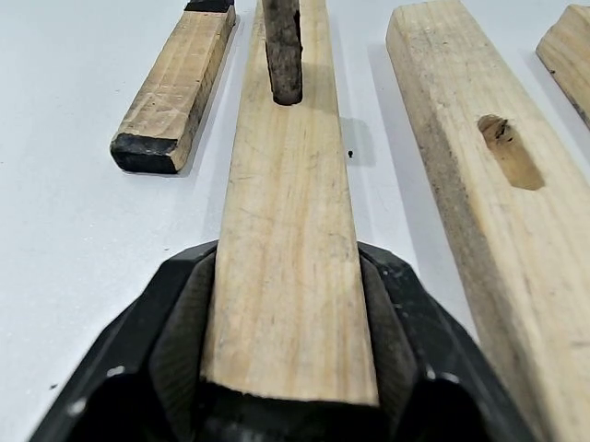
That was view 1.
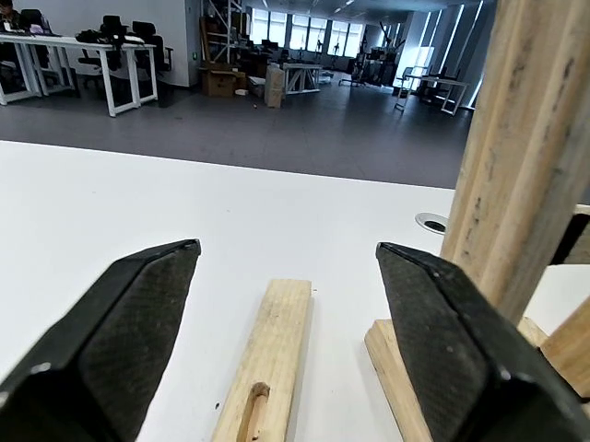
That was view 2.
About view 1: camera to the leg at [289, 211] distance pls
0.088 m from the camera.

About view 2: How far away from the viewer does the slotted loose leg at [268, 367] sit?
It's roughly 0.167 m from the lens.

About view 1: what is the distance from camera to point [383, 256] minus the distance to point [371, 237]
Just about -0.023 m.

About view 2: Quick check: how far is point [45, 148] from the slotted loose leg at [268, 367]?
They're about 0.510 m apart.

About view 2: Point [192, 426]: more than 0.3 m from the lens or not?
no

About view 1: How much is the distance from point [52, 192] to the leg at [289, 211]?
Looks like 0.095 m.

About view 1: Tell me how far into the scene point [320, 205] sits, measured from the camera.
Estimated at 0.088 m.

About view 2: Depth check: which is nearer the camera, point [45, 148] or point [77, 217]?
Point [77, 217] is closer.

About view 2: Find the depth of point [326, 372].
Point [326, 372] sits about 0.193 m away.

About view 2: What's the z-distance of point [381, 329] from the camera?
Point [381, 329] sits about 0.200 m away.

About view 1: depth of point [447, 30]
The depth is 0.132 m.

